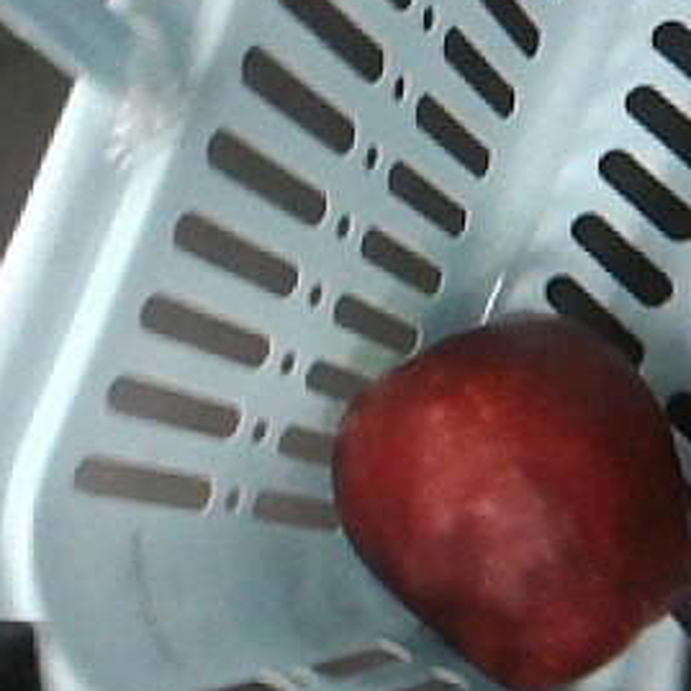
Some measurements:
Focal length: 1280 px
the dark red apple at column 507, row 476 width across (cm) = 7
